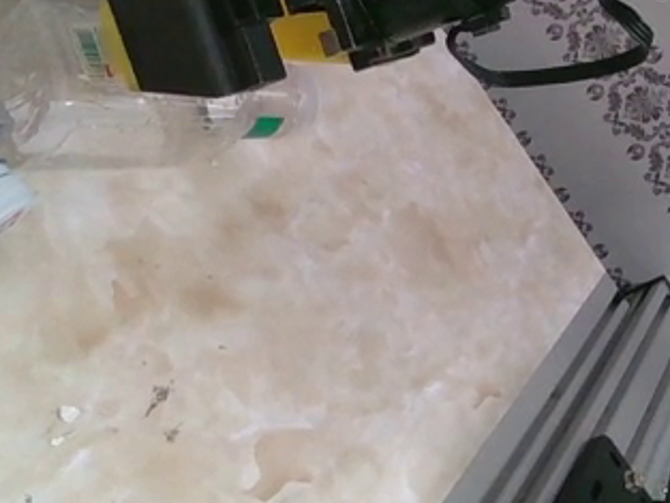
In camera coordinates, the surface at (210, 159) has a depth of 432 millimetres.
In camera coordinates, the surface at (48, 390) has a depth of 330 millimetres.
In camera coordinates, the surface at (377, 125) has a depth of 536 millimetres.
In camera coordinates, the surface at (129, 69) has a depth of 294 millimetres.
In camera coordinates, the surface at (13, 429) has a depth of 316 millimetres.
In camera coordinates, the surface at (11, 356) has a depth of 327 millimetres.
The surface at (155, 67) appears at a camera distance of 289 millimetres.
